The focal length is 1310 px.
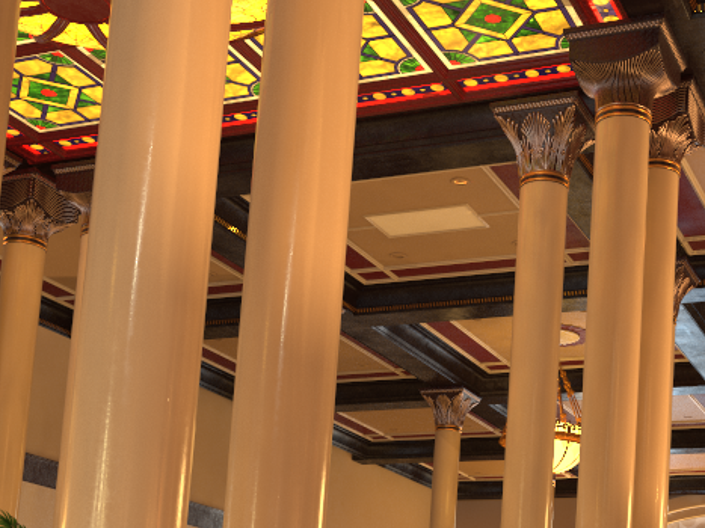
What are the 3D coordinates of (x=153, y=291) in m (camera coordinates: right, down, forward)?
(-0.56, 0.09, 3.84)

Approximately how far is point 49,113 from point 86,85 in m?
0.71

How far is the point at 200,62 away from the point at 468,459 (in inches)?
745

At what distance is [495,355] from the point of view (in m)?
17.3

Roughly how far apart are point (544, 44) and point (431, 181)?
8.81 feet

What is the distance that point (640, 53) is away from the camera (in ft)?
28.4

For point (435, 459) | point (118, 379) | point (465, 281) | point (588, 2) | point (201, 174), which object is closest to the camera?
point (118, 379)

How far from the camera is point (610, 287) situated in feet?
27.4

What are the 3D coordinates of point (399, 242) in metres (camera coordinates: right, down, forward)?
(0.47, -0.21, 13.71)

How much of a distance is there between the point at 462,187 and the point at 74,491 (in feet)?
29.1

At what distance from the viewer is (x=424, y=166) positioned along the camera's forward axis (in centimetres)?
1115

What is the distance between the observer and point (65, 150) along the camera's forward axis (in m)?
12.2

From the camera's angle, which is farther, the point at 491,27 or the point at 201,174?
the point at 491,27

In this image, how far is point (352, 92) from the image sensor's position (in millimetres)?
4961

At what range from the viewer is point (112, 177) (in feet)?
13.1

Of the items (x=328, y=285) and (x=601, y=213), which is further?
(x=601, y=213)

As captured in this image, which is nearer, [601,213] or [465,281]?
[601,213]

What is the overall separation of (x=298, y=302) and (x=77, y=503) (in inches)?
47.5

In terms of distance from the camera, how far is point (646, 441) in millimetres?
8746

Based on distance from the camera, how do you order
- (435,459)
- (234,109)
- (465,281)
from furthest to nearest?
(435,459)
(465,281)
(234,109)

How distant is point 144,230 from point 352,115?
1.28 meters

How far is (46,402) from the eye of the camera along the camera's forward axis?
16379mm

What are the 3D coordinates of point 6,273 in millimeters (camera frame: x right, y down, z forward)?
(-2949, 124, 11857)
